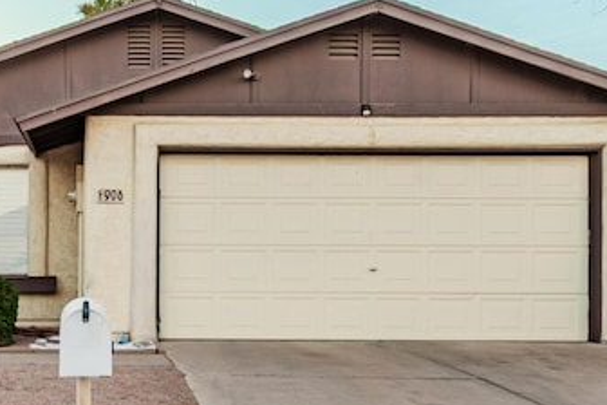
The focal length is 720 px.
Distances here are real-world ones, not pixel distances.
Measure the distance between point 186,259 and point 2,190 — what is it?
11.9ft

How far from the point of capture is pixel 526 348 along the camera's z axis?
999 cm

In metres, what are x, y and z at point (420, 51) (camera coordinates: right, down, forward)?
(1.59, -2.09, 10.11)

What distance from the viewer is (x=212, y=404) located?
634 cm

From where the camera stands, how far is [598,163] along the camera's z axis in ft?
34.2

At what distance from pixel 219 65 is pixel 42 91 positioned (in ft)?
12.7

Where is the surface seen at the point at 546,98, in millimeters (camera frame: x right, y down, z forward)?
(3298, -1435, 10264)

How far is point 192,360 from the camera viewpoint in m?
8.37

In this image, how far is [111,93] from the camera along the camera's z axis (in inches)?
362

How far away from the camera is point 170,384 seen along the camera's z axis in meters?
7.12

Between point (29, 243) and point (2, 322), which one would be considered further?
point (29, 243)

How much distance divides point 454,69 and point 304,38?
2.11 m

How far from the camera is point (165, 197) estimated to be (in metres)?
9.82

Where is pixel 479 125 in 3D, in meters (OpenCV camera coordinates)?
(2.39, -1.06, 10.16)

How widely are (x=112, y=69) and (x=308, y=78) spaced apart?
13.4 ft

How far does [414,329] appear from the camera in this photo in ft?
33.8

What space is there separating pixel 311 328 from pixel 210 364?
7.38ft

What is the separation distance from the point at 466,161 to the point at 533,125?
1.00 meters

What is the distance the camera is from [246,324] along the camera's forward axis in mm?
9972
